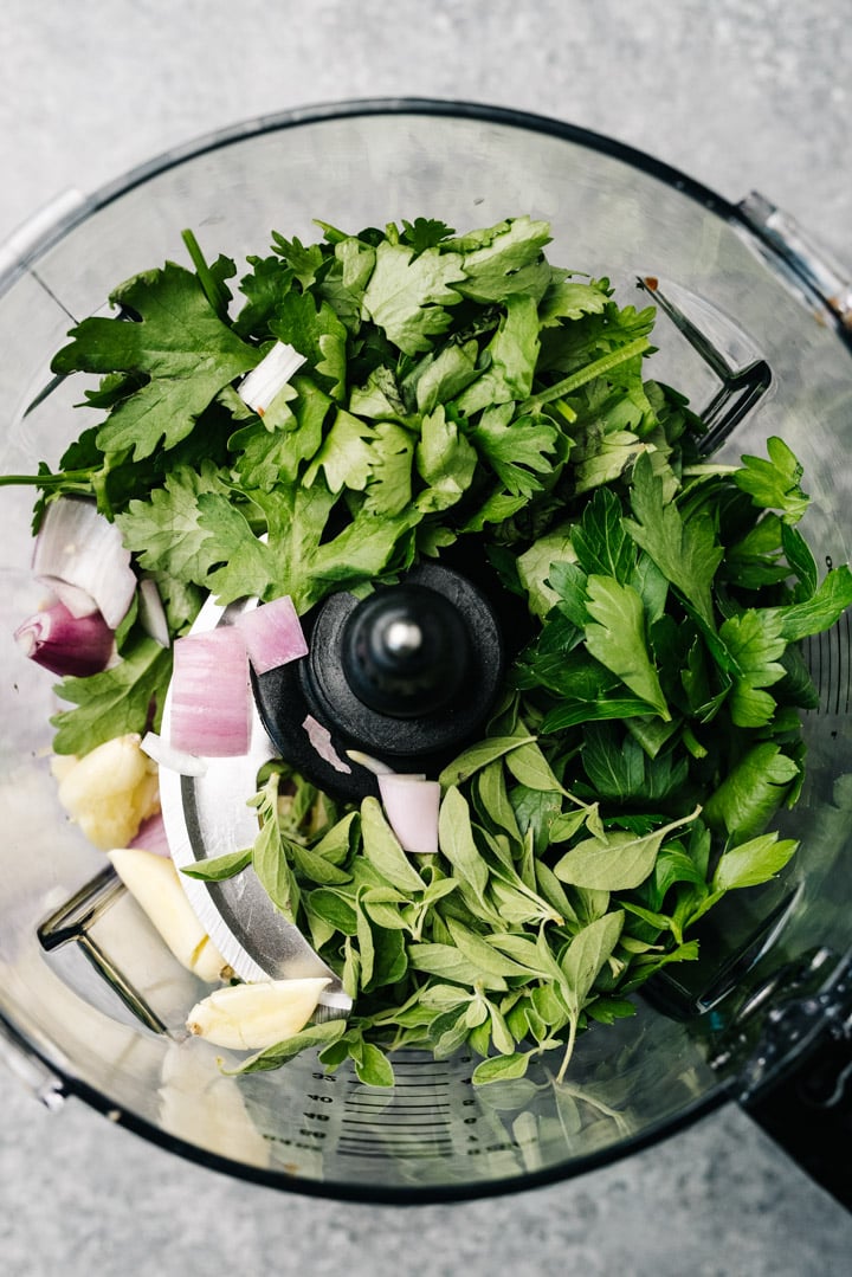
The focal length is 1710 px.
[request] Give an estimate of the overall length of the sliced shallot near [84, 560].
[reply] 2.9cm
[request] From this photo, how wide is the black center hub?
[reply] 4.8cm
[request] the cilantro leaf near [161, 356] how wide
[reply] 3.7cm
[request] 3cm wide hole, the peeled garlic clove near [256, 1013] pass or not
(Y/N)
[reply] Y
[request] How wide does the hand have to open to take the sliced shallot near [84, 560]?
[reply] 1.8cm
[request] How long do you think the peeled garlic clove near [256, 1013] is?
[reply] 3.0cm
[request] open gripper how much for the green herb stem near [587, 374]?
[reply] 0.3cm
